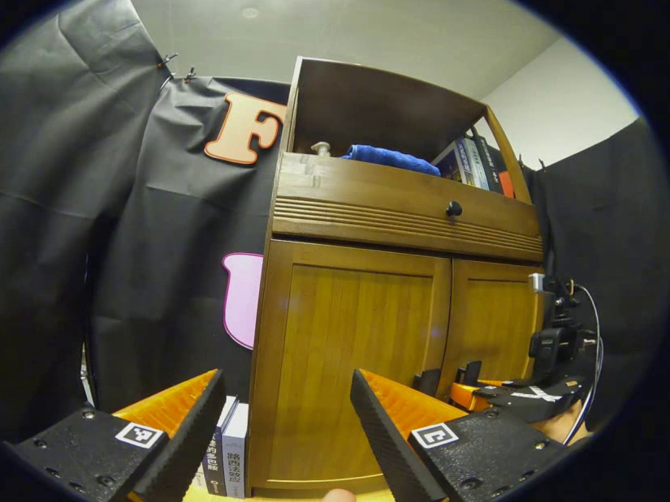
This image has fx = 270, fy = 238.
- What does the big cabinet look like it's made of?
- Brown wood
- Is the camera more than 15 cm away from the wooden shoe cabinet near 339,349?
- yep
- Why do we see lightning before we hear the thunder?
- Light travels much faster than sound, so the flash reaches us first.
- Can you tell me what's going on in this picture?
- A gripper with black and orange fingers faces a tall wooden cabinet with books and a blue cloth on its upper shelf, with dark sheets hanging around it.
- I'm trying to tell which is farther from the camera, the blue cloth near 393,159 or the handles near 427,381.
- the blue cloth
